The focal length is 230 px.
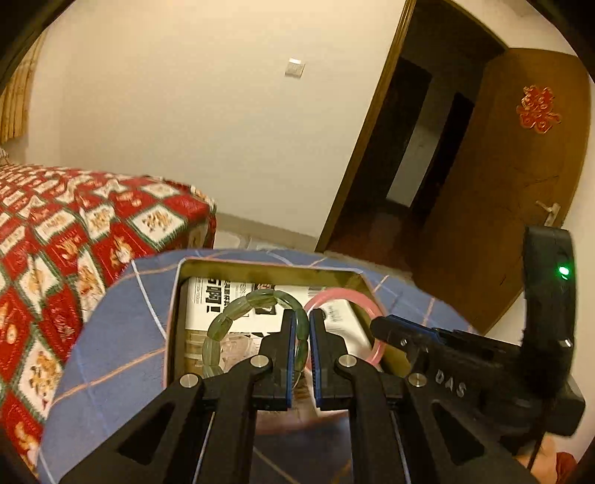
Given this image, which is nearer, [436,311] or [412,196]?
[436,311]

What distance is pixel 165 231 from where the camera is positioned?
30.3 cm

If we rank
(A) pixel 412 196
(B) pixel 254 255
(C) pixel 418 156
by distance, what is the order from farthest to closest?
(A) pixel 412 196 → (C) pixel 418 156 → (B) pixel 254 255

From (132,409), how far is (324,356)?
157 mm

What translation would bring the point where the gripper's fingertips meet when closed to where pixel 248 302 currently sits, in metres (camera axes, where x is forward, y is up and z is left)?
(0.005, 0.007, 0.031)

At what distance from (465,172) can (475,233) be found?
47.0 centimetres

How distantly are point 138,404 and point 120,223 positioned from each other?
0.268m

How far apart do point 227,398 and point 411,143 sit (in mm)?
3236

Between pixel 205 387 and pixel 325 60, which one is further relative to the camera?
pixel 325 60

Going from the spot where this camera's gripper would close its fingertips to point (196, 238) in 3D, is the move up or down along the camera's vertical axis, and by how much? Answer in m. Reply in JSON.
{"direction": "up", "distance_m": 0.070}

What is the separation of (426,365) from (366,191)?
10.074 feet

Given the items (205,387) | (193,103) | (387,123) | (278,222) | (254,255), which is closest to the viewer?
(205,387)

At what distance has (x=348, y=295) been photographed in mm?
193

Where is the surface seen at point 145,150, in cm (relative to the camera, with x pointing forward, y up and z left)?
(108.7, 67.0, 97.3)

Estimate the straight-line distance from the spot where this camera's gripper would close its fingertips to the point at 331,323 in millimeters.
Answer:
130

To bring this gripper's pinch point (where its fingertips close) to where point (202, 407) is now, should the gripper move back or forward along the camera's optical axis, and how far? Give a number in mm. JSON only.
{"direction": "back", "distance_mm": 72}

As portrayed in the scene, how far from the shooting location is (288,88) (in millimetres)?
956

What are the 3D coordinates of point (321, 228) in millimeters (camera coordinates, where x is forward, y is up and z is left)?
(1450, 179, -141)

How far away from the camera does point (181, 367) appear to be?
0.498 ft

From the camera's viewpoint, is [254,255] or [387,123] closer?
[254,255]

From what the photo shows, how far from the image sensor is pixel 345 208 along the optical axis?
239.9 cm

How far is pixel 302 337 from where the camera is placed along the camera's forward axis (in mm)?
122

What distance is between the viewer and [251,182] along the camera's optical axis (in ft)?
4.135

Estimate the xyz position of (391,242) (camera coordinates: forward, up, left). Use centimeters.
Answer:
(205.3, 12.9, -86.6)

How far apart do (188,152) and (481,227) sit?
1.777 meters

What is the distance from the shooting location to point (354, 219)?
2243 mm

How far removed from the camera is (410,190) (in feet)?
9.475
